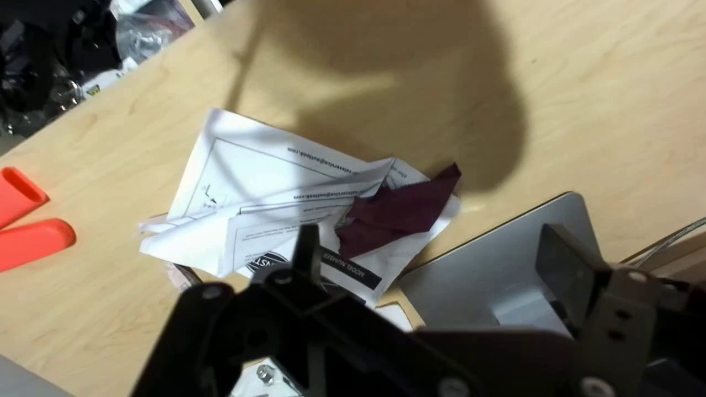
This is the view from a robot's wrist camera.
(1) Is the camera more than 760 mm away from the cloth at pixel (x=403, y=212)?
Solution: no
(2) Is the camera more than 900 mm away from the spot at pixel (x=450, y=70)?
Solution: no
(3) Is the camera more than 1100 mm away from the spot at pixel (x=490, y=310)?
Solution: no
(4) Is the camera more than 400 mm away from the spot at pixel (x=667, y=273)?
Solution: yes
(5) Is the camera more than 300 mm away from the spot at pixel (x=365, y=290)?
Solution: yes
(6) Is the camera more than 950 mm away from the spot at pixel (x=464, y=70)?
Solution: no
